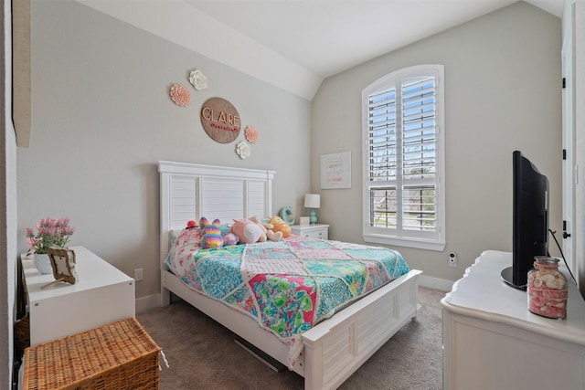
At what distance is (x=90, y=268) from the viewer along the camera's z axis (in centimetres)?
148

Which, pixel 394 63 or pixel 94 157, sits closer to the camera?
pixel 94 157

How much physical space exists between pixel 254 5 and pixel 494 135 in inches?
110

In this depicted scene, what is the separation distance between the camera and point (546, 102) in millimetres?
2391

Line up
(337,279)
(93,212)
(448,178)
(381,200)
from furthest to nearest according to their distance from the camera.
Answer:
1. (381,200)
2. (448,178)
3. (93,212)
4. (337,279)

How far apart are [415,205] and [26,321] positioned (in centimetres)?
346

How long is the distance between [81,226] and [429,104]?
3.77 metres

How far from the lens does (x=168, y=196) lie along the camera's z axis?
262 cm

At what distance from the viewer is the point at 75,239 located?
2154mm

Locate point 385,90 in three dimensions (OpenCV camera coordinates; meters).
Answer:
(1.24, -1.39, 3.44)

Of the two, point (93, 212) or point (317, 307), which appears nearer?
point (317, 307)

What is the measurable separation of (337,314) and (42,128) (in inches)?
102

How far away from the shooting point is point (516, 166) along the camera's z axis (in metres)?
1.01

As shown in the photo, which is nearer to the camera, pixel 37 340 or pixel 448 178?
pixel 37 340

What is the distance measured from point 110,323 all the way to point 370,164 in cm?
324

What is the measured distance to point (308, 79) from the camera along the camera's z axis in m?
4.07

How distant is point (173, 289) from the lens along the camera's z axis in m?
2.48

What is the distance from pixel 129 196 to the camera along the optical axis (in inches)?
96.4

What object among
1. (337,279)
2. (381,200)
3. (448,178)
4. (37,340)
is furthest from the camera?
(381,200)

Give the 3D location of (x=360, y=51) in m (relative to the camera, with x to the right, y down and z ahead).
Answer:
(0.90, -1.90, 3.40)

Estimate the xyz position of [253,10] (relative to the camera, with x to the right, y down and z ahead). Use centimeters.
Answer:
(-40, -191, 266)

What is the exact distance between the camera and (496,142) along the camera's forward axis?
105 inches

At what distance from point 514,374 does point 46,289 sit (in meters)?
1.86
